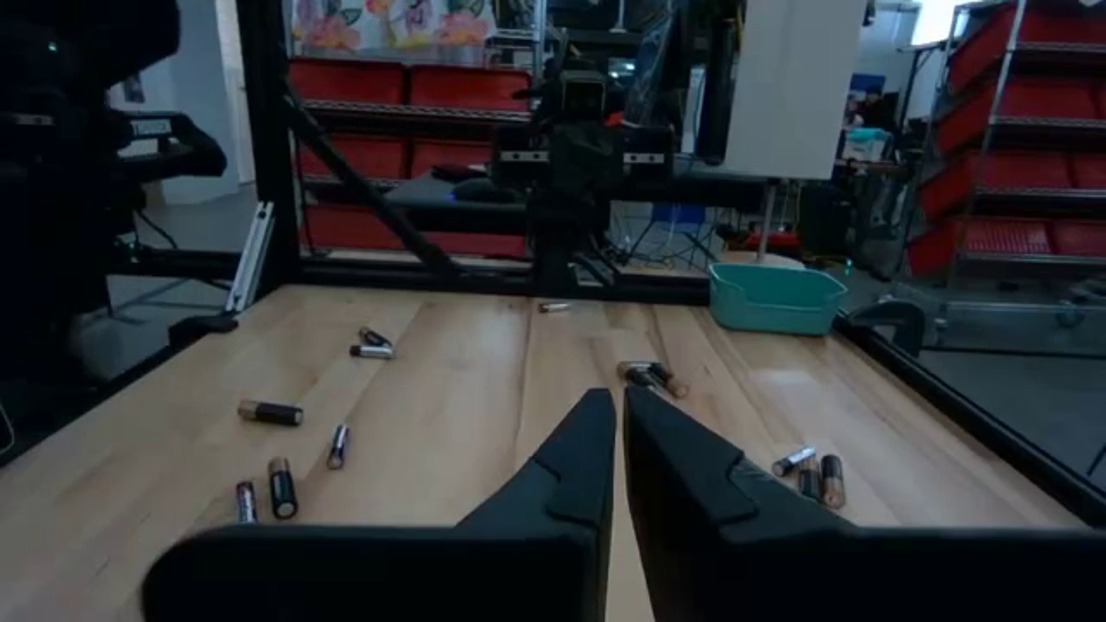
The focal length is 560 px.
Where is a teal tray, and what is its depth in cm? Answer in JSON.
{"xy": [754, 308], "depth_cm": 66.3}
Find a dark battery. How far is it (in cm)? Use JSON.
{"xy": [832, 463], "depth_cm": 39.9}
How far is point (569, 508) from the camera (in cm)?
6.2
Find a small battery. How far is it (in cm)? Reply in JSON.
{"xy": [282, 486], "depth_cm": 34.4}
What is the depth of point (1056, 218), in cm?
266.7
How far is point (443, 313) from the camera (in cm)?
67.8
